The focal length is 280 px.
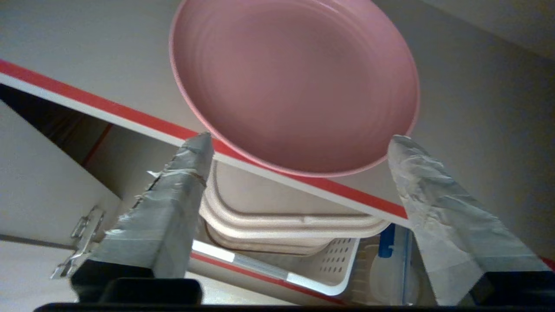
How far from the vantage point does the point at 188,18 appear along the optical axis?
204 mm

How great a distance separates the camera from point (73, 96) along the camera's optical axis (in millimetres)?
186

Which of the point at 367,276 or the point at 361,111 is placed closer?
the point at 361,111

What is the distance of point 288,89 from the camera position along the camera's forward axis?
223mm

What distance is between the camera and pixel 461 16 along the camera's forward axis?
32.4 centimetres

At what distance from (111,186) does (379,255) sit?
52.5cm

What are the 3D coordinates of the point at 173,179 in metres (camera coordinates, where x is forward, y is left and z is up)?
(0.099, 0.037, -0.007)

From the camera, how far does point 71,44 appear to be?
0.637 ft

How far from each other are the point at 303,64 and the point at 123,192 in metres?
0.491

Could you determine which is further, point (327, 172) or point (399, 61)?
point (399, 61)

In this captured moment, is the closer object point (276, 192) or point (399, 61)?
point (399, 61)

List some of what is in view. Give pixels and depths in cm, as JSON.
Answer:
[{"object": "round pink plastic dish", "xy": [295, 82], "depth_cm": 22.8}, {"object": "red-edged shelf", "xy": [108, 108], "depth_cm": 18.9}]

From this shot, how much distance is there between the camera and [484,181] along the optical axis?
0.251 meters

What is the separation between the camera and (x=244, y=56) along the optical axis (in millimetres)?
222

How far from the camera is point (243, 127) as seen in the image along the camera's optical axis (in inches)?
7.76

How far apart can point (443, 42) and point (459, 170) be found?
5.77 inches

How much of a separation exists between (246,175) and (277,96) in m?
0.108

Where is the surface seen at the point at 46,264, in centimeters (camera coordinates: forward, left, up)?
(36.0, 30.1, -13.6)
